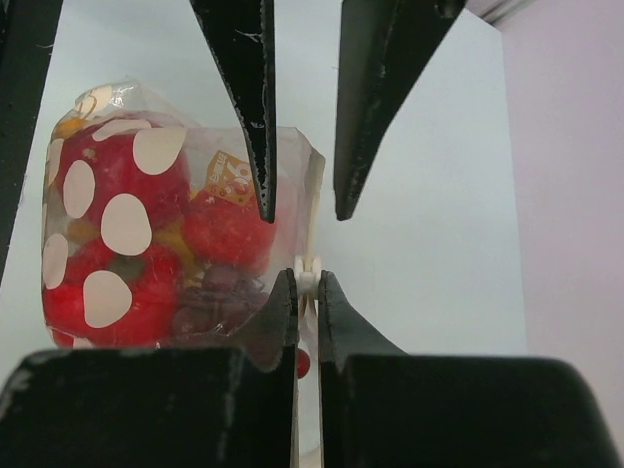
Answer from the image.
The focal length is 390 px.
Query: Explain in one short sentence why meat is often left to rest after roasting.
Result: Resting helps the meat keep its juices when it's cut.
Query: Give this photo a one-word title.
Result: Bag
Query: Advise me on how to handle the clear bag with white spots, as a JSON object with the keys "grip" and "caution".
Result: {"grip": "Hold it by the gathered plastic edge", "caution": "Avoid squeezing or tearing the bag, as the contents may get crushed or spill"}
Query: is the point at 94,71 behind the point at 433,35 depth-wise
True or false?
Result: True
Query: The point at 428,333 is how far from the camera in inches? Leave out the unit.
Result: 20.8
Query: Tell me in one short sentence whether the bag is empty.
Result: No, there are red things inside it.
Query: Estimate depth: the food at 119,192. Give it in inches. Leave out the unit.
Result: 7.8
